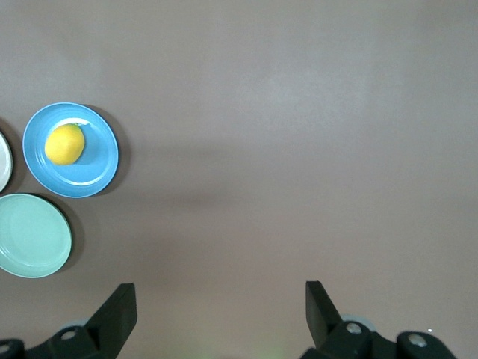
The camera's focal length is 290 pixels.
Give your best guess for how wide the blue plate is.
~20.2 cm
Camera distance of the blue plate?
~62.2 cm
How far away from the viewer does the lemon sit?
~55.6 cm
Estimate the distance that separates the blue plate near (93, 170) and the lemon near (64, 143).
~8.6 cm
